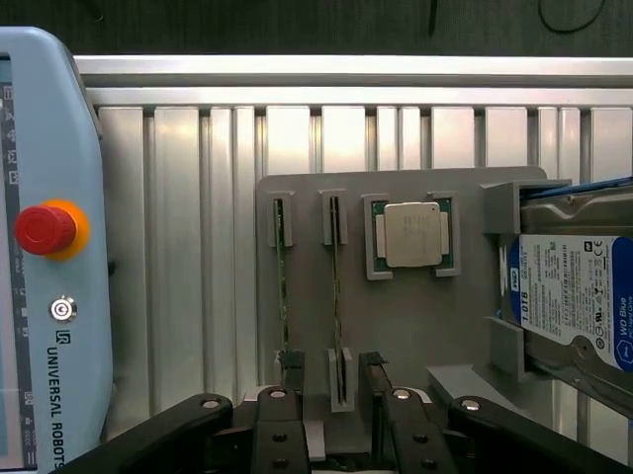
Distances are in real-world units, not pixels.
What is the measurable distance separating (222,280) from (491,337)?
0.197 m

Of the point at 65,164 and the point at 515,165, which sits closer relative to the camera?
the point at 65,164

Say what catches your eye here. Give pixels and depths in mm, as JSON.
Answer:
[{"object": "teach pendant", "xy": [45, 229], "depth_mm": 219}, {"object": "silver processor chip", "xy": [413, 236], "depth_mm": 262}, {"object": "blue-labelled hard drive", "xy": [575, 296], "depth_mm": 197}]

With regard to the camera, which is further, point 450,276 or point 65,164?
point 450,276

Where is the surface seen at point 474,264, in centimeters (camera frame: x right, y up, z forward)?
(11.3, -1.6, 27.7)

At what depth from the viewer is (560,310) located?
20.8 centimetres

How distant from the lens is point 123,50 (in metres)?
1.091

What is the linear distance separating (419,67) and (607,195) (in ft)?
0.525

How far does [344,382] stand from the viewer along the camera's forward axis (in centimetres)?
25.9

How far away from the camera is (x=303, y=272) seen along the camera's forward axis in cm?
27.3

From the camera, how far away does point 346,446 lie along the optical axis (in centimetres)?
27.1

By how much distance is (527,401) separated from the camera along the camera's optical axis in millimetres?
282

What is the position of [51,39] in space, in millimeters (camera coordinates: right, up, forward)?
(-161, 123, 235)

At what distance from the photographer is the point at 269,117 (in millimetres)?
278

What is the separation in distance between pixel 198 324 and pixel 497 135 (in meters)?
0.257

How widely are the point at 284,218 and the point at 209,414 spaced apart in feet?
0.547

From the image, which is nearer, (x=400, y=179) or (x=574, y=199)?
(x=574, y=199)

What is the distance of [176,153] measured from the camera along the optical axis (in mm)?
278
